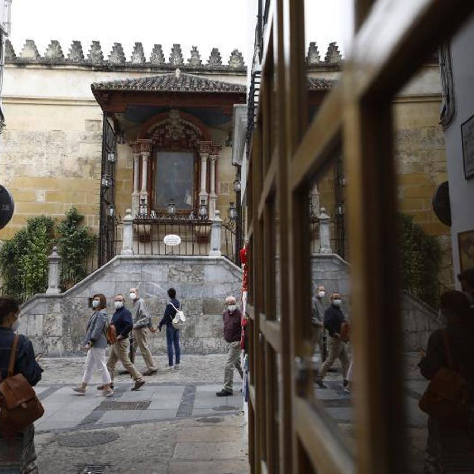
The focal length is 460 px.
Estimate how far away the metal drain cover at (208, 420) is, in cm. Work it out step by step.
Edges: (196, 421), (224, 419)
Physical size ≈ 36.3 cm
Size in the image = √((224 − 196)² + (421 − 419)²) = 28 px
Depth = focal length × physical size / size in the image = 460 × 36.3 / 28 = 596.4 cm
